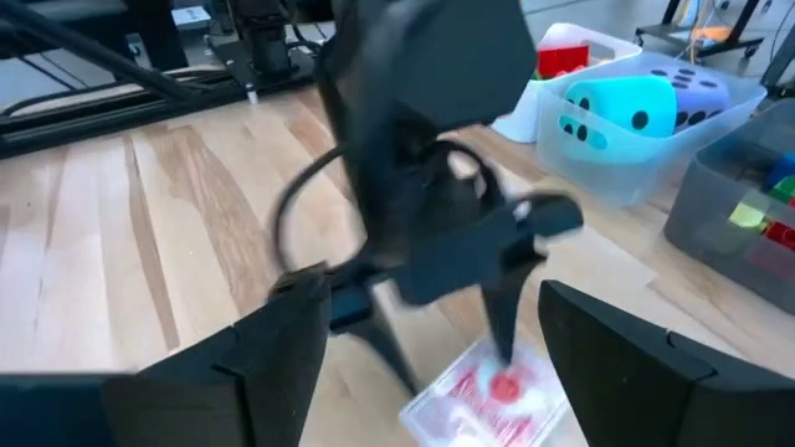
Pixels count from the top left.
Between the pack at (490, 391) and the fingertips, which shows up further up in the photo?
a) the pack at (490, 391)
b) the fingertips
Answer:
b)
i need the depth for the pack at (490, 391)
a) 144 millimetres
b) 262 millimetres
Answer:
b)
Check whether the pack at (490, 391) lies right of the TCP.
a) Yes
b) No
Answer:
a)
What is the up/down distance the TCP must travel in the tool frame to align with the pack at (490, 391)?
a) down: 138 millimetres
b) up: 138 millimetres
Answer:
a)
